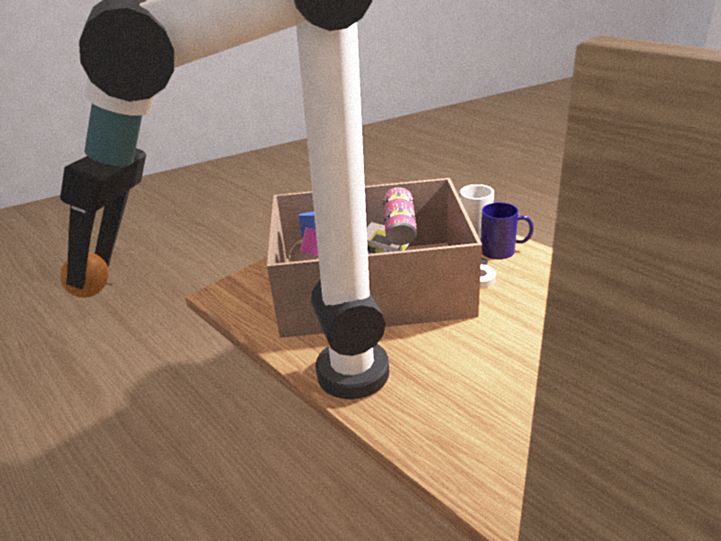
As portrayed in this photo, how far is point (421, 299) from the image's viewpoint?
1192 mm

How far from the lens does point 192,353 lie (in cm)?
236.6

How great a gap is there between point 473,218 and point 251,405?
1.096m

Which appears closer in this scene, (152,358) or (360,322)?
(360,322)

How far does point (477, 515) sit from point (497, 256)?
0.674m

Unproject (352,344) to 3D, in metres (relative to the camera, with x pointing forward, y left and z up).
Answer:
(1.003, 0.013, -0.122)

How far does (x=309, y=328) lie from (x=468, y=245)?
0.349m

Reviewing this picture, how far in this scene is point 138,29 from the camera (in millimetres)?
668

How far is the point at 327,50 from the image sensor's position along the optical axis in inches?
30.19

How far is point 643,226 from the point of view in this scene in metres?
0.205

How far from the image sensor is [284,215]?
4.589 ft

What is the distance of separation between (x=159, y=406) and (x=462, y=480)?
59.24 inches

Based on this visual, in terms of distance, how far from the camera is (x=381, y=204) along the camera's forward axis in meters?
1.402

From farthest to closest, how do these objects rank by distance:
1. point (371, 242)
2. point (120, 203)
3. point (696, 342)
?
point (371, 242), point (120, 203), point (696, 342)

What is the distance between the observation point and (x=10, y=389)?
88.98 inches

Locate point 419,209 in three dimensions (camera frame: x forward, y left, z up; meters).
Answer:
(1.417, -0.137, 0.141)

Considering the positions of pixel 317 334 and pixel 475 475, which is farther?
pixel 317 334

